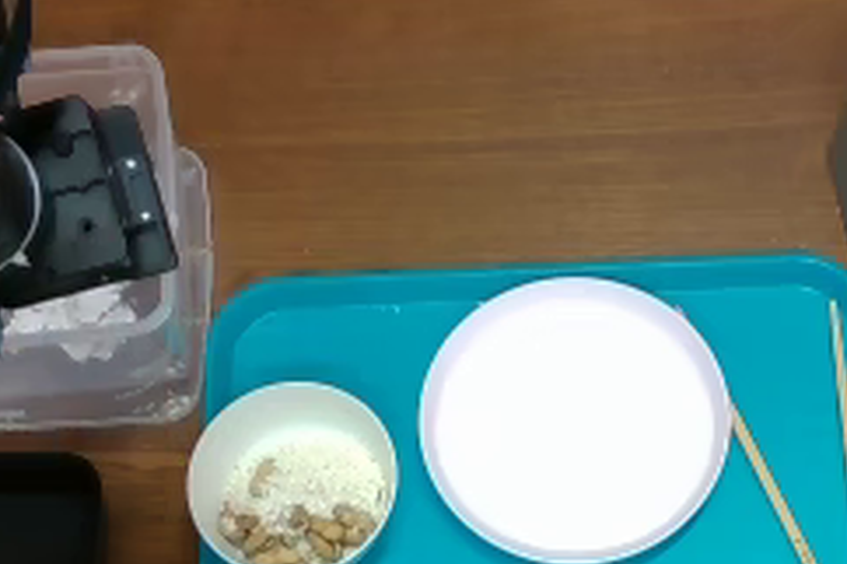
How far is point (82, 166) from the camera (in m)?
0.600
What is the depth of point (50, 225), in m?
0.596
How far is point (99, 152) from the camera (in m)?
0.601
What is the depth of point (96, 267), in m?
0.599
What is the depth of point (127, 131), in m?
0.628
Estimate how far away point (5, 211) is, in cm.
54.8
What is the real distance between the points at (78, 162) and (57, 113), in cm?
2.0
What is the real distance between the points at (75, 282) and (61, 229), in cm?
2.0
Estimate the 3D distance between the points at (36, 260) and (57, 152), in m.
0.042
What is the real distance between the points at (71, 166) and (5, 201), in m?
0.059
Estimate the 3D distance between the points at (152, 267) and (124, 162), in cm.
4.2
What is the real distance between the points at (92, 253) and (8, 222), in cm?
4.8
